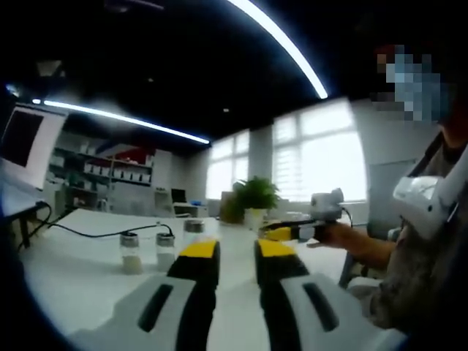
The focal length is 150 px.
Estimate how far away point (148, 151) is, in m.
4.678
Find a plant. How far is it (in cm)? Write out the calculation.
Pixel: (256, 193)
Endpoints: (234, 193), (276, 193)
Apparent span = 276 - 234 = 42 px
Physical span: about 32.4 cm
Depth = focal length * physical span / apparent span = 150 * 32.4 / 42 = 115.7 cm
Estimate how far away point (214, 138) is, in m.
4.856
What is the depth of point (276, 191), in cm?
114.4
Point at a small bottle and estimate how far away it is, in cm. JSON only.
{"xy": [129, 239], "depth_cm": 23.5}
